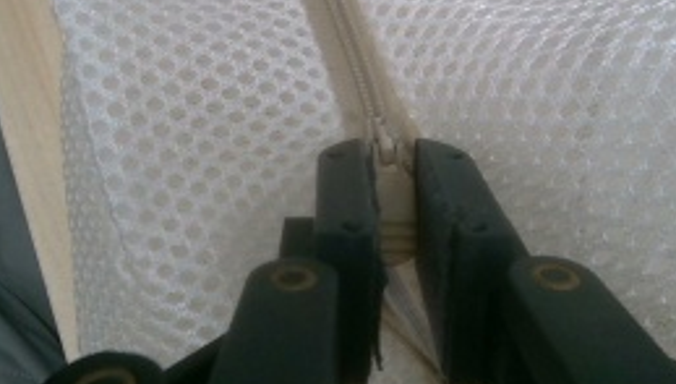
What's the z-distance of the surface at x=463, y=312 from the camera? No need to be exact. 0.07 meters or so.
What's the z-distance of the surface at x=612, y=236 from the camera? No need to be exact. 0.10 meters or so.
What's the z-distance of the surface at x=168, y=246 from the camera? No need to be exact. 0.10 meters or so.
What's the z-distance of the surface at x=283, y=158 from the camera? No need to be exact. 0.10 meters or so.
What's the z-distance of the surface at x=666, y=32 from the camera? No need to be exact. 0.11 meters or so.
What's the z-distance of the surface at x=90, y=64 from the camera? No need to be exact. 0.10 meters or so.
